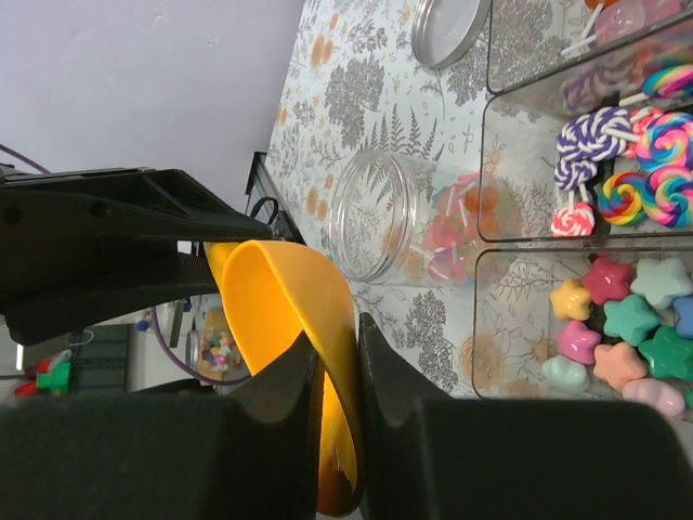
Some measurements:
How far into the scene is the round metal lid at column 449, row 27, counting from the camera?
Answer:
~353 millimeters
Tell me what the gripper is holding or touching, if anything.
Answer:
The gripper is holding a curved, flexible-looking yellow-orange object between its black fingers.
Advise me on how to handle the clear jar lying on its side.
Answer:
Grip it gently around its body and tilt it upright slowly so the contents don't spill out.
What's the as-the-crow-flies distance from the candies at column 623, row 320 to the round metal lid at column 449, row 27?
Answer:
~276 millimeters
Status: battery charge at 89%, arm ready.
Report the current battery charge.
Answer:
89%
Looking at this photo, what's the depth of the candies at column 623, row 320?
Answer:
~200 millimeters
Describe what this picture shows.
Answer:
A black gripper holds a yellow-orange object near a table with a floral-patterned covering, where there are a clear jar on its side, a round metal lid, and clear bins of colourful lollipop-like swirls and star shapes.
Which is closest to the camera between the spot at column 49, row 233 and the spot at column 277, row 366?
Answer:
The spot at column 277, row 366
